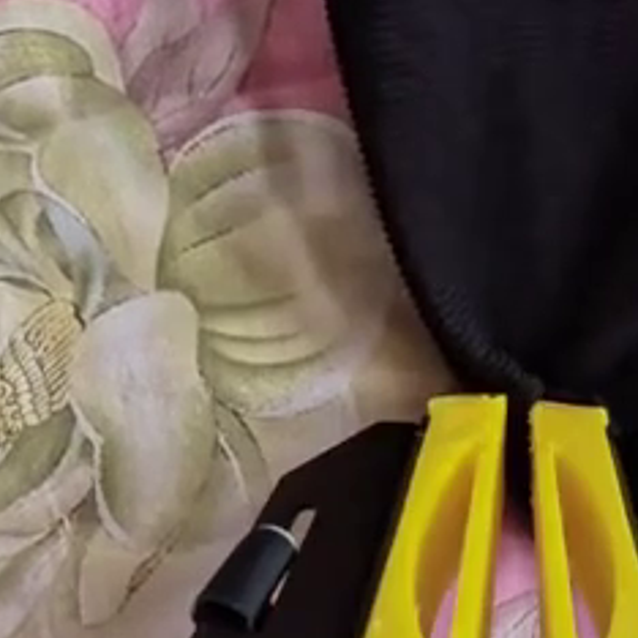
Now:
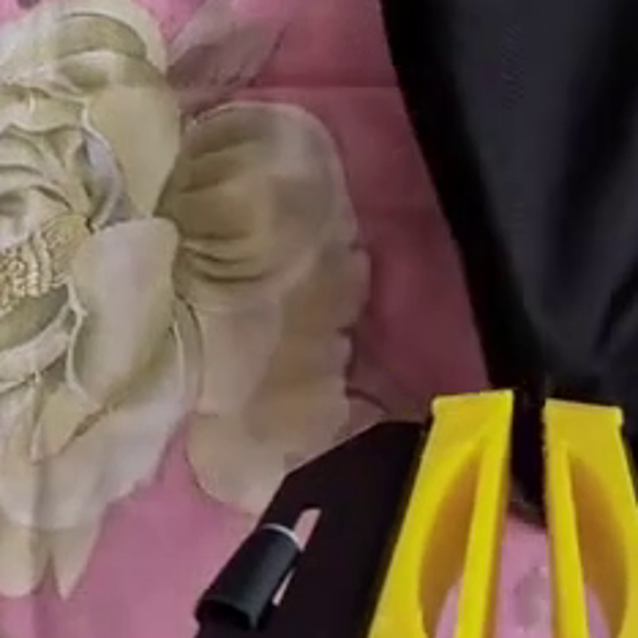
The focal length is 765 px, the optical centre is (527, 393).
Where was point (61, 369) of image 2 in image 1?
[92, 510]
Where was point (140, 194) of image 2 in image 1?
[132, 264]
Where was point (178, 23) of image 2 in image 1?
[127, 16]
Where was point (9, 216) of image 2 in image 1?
out of view
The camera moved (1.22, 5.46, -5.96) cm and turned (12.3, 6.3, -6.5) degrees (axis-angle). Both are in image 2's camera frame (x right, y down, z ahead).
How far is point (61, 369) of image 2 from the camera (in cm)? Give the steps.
In image 1: (92, 510)
Lens distortion: too large to triangulate
Estimated depth ~ 20.0 cm
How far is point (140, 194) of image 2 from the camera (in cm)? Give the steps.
In image 1: (132, 264)
Lens distortion: too large to triangulate
Estimated depth ~ 21.3 cm
